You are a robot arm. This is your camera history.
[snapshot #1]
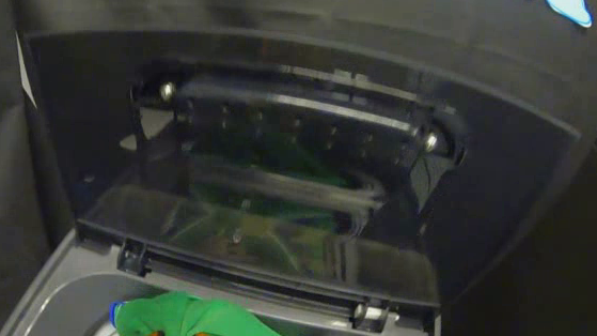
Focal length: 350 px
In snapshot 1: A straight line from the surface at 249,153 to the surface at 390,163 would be 84 millimeters long.
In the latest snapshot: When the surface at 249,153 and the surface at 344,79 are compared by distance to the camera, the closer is the surface at 344,79.
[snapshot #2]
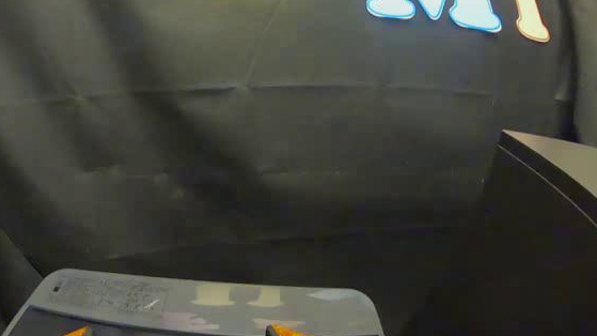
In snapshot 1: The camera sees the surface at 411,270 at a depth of 261 millimeters.
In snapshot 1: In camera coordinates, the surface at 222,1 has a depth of 547 millimeters.
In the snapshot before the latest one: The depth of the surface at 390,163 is 201 millimeters.
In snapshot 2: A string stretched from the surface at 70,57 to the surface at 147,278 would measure 486 millimeters.
